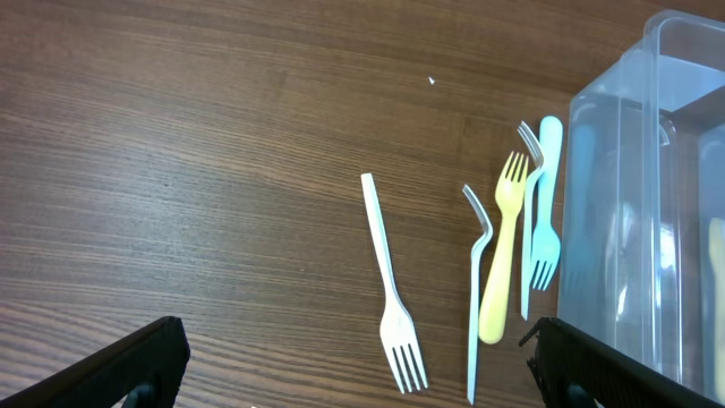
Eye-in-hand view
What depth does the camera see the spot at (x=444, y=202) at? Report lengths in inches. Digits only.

12.3

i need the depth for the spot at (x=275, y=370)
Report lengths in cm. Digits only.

26.5

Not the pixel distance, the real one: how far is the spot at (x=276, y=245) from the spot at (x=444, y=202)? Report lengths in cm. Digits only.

14.2

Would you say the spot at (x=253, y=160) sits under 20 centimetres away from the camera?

No.

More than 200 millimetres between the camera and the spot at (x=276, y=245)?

Yes.

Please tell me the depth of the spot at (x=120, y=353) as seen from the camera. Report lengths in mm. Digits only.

72

